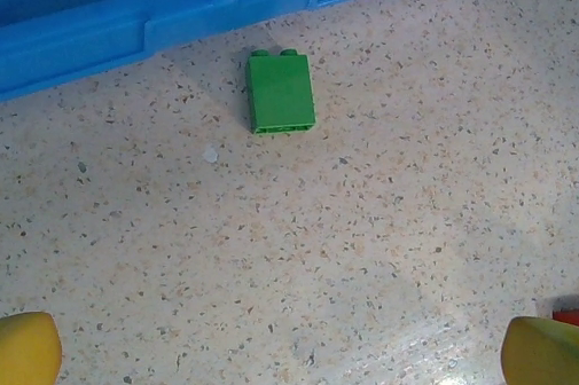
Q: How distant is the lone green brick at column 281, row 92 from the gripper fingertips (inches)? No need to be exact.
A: 6 in
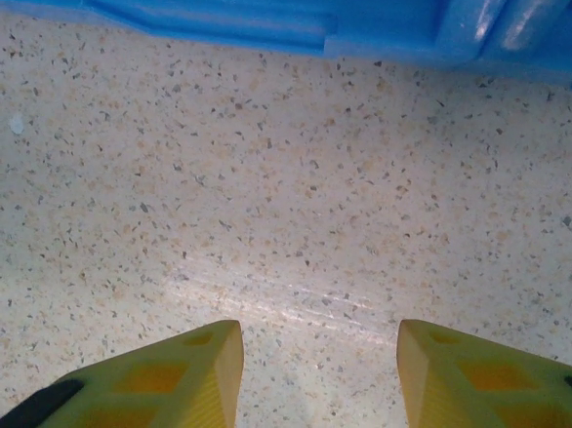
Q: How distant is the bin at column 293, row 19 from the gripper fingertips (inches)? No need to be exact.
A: 3 in
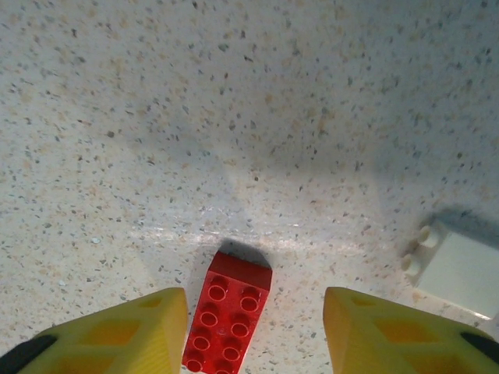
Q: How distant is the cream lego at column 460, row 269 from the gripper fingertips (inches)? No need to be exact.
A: 4 in
